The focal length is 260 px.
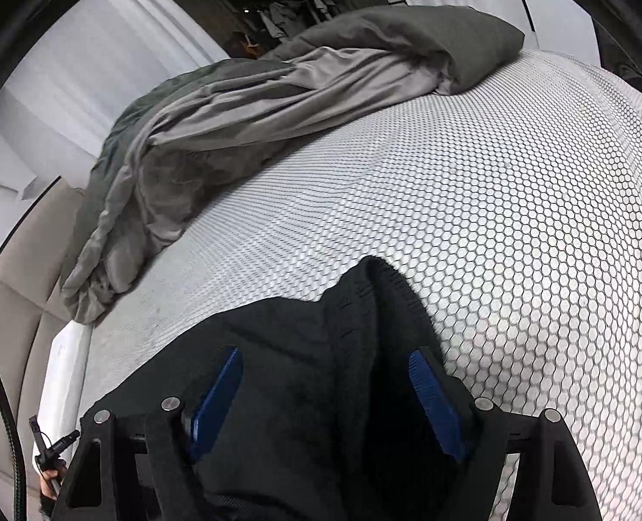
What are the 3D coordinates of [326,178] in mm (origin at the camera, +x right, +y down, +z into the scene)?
(8, -122, 381)

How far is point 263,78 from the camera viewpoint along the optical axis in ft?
1.29

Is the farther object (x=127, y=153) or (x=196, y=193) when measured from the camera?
(x=196, y=193)

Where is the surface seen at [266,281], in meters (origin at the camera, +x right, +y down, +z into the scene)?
(-0.067, 0.025, 0.322)

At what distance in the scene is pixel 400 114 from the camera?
39.4 cm

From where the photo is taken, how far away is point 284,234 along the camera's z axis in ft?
1.17

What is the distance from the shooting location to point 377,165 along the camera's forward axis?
1.120 ft

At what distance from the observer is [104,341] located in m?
0.54

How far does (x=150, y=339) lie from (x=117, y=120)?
0.57m

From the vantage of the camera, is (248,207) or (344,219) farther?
(248,207)

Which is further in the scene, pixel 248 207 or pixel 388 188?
pixel 248 207

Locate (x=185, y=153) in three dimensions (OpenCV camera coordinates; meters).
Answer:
(-0.278, -0.228, 0.468)

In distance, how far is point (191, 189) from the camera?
543 mm

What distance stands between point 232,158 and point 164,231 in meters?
0.25

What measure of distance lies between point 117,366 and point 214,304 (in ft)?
1.24

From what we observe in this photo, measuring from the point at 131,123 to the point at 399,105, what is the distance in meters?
0.56

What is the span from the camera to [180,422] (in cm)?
6.2

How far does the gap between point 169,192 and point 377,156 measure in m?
0.44

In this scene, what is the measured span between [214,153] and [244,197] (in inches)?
5.45

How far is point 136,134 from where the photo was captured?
1.269 ft

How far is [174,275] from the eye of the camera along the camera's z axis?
471 millimetres
